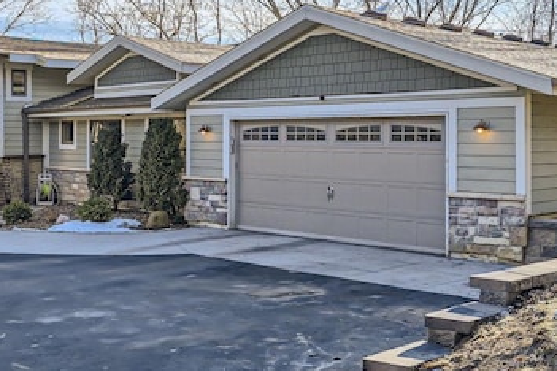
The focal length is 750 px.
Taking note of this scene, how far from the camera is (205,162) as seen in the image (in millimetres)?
13874

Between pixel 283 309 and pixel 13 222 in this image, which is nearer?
pixel 283 309

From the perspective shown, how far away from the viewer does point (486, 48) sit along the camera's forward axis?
35.5ft

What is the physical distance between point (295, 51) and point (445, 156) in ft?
10.5

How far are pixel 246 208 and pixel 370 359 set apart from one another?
28.0 ft

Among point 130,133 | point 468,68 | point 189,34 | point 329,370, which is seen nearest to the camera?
point 329,370

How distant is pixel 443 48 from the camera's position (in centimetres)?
992

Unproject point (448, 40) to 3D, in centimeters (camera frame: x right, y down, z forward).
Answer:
(245, -209, 1084)

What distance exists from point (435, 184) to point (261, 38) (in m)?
3.71

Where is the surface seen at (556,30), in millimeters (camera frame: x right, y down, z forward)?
(9797, -5461, 26549)

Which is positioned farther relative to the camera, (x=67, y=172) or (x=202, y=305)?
(x=67, y=172)

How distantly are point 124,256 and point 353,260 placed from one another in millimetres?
3349

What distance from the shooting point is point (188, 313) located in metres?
7.35

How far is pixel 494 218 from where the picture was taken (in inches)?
391

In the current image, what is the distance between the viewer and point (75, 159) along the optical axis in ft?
58.4

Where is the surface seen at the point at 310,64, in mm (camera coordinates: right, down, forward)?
(507, -1947, 12058)

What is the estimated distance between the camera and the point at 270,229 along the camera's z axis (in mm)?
13095

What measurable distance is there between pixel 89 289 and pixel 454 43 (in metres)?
5.94

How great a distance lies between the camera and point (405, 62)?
10.8 meters

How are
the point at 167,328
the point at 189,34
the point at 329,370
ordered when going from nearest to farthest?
the point at 329,370 → the point at 167,328 → the point at 189,34

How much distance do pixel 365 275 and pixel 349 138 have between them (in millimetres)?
3113

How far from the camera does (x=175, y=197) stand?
556 inches

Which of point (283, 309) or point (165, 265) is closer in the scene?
point (283, 309)
